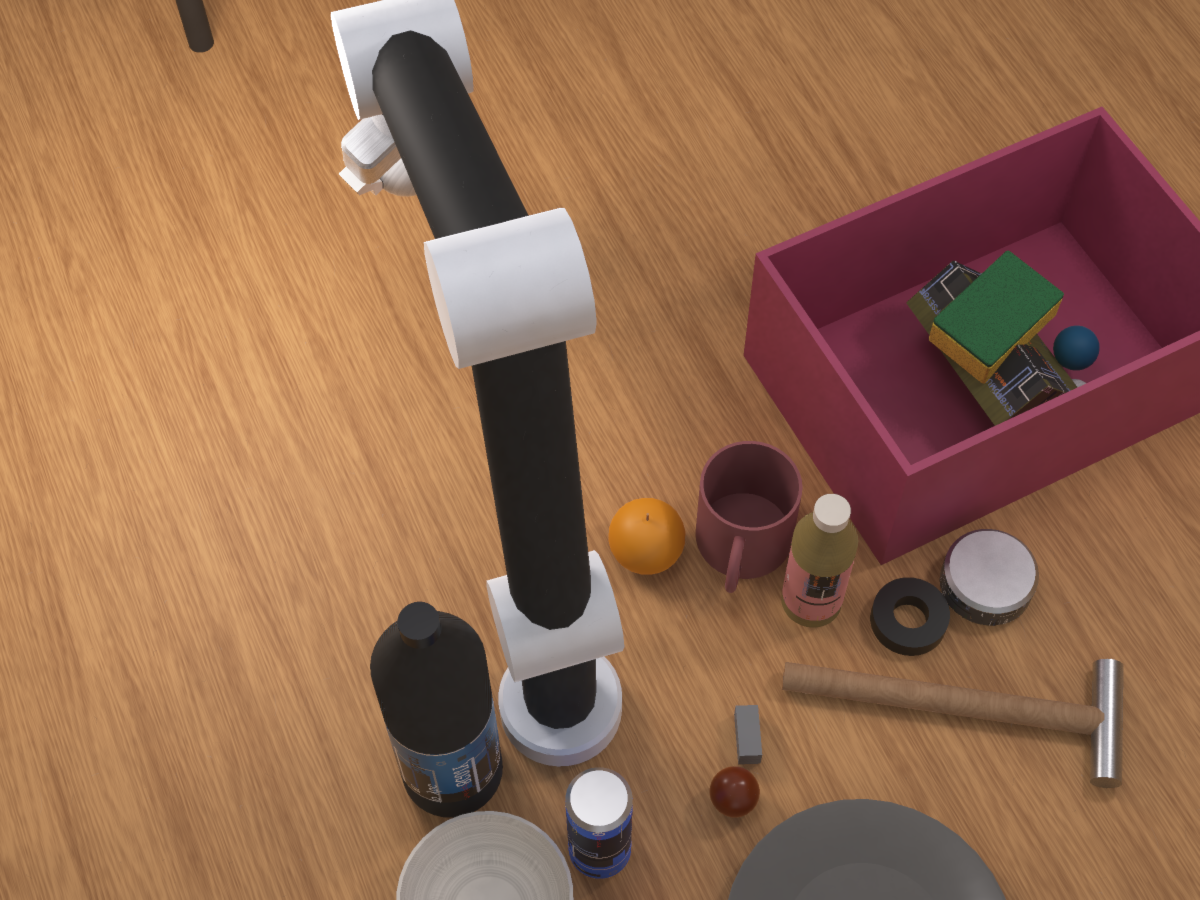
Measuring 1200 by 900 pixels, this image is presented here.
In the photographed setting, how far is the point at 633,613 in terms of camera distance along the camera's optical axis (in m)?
1.60

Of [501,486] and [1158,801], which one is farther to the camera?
[1158,801]

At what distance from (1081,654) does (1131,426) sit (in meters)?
0.23

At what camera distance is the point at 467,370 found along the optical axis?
1735 millimetres

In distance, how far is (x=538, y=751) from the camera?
1505mm

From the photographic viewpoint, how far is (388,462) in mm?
1684

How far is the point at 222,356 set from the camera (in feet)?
5.72

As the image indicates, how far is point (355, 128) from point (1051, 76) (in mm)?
847

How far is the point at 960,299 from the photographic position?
161.2cm

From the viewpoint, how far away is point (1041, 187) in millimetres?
1736

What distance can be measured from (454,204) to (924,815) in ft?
2.28

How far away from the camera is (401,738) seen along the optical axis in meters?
1.36

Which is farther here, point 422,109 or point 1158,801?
point 1158,801

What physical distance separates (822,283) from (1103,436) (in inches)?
11.74

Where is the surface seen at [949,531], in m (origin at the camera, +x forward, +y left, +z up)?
(1.640, -0.326, -0.076)

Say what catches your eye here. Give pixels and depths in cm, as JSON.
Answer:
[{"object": "block", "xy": [748, 734], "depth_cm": 152.2}]

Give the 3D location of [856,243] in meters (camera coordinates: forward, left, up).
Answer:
(1.651, -0.241, 0.194)

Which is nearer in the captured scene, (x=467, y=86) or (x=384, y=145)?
(x=467, y=86)
